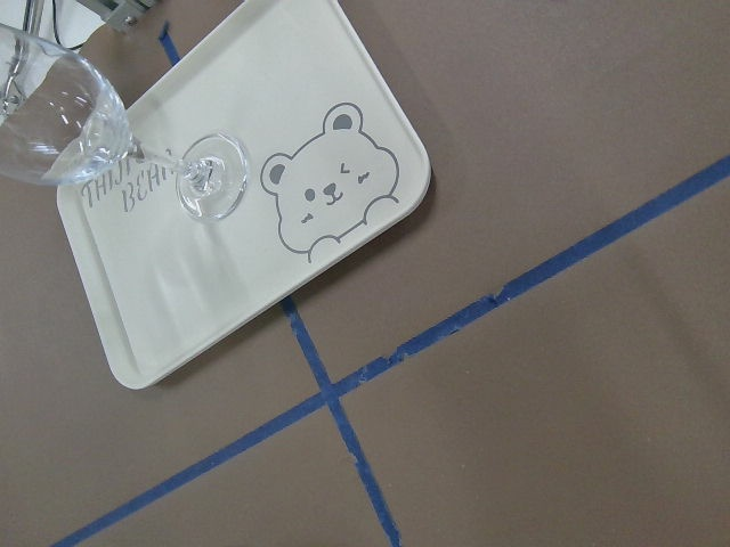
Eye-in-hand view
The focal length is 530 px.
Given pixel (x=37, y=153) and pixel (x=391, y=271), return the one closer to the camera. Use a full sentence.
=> From the camera's viewpoint, the closer of pixel (x=37, y=153) and pixel (x=391, y=271) is pixel (x=37, y=153).
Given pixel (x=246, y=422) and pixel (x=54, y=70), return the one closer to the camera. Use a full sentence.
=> From the camera's viewpoint, the closer of pixel (x=246, y=422) and pixel (x=54, y=70) is pixel (x=54, y=70).
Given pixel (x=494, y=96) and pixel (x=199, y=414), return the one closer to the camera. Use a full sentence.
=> From the camera's viewpoint, the closer of pixel (x=494, y=96) and pixel (x=199, y=414) is pixel (x=494, y=96).
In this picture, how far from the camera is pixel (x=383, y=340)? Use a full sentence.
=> The distance between the lens and pixel (x=383, y=340) is 34.9 centimeters.
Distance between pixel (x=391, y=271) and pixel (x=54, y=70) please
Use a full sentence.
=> Measured point to point, pixel (x=391, y=271) and pixel (x=54, y=70) are 22.5 centimeters apart.
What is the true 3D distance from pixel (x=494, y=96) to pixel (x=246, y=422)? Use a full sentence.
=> The estimated distance from pixel (x=246, y=422) to pixel (x=494, y=96) is 28.4 centimeters.
